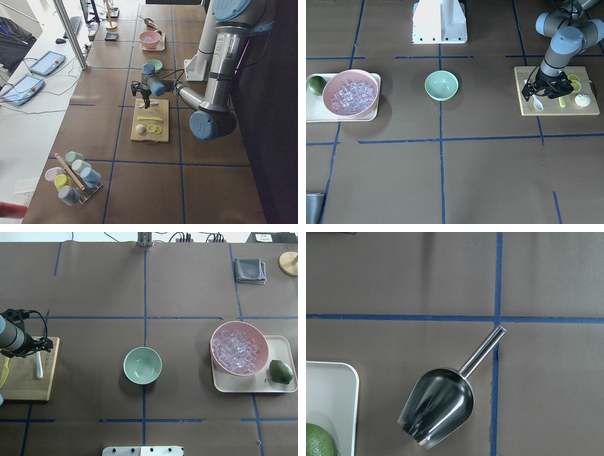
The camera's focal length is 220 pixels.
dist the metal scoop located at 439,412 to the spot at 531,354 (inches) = 7
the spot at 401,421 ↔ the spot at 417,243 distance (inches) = 12
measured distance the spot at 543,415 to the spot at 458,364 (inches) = 6
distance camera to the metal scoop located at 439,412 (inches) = 14
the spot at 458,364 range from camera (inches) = 15
